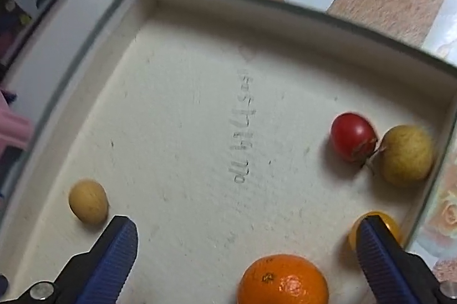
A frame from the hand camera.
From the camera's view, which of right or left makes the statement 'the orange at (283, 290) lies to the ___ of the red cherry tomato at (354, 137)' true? Left.
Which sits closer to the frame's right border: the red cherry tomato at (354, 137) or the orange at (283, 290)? The red cherry tomato.
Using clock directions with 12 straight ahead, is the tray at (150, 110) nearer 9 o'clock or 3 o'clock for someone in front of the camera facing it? 3 o'clock.
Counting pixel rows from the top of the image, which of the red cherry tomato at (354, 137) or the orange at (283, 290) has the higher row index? The orange.
